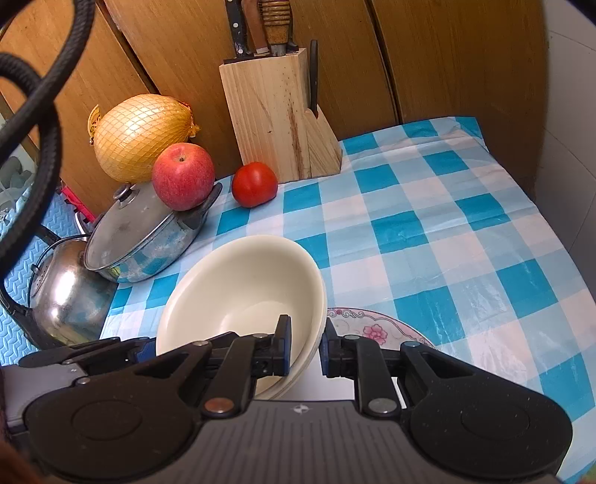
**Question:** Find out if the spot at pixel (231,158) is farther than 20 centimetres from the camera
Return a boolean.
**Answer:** True

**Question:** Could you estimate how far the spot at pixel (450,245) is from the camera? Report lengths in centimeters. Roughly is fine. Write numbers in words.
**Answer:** Twenty-seven centimetres

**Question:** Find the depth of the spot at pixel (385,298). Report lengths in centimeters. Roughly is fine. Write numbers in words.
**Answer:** Twenty-six centimetres

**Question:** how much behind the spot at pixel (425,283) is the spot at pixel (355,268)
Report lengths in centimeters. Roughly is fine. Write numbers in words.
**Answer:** Four centimetres

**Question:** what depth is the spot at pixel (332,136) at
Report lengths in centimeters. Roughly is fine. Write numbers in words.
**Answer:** Forty-three centimetres

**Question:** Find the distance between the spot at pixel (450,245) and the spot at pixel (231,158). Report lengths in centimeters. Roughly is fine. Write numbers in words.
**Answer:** Forty-one centimetres

